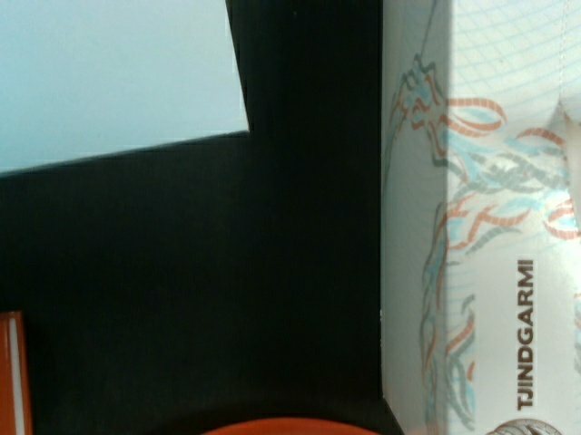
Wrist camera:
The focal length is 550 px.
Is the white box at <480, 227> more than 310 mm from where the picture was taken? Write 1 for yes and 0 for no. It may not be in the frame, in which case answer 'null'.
0
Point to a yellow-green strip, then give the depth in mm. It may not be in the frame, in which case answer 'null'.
null
